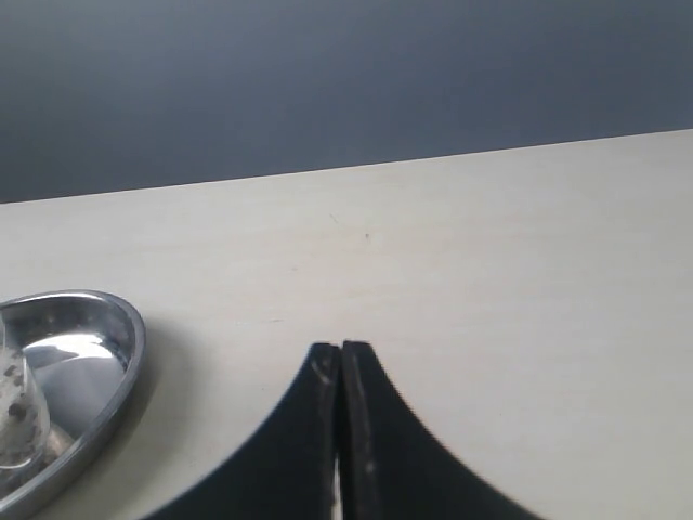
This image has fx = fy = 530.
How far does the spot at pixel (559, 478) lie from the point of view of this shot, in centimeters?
27.0cm

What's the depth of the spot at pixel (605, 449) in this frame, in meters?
0.280m

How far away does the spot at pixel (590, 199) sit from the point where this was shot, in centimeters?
48.3cm

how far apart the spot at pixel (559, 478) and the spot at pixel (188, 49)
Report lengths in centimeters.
71.8cm

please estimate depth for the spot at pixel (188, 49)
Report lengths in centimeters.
77.2cm

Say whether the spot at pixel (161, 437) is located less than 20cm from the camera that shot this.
No

